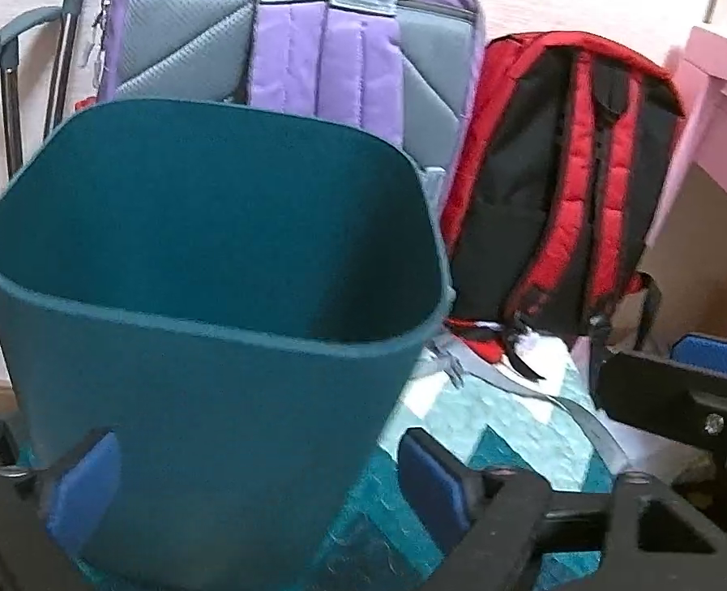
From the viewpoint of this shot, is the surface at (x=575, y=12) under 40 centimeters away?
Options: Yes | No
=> No
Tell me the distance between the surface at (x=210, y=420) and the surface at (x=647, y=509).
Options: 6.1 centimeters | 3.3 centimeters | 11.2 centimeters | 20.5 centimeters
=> 20.5 centimeters
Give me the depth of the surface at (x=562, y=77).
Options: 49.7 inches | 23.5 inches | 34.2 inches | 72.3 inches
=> 23.5 inches
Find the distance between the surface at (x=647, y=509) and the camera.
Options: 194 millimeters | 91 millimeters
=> 91 millimeters
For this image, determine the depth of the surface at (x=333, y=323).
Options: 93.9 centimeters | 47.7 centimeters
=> 47.7 centimeters
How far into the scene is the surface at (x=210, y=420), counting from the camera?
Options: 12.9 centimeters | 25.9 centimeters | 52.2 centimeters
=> 25.9 centimeters
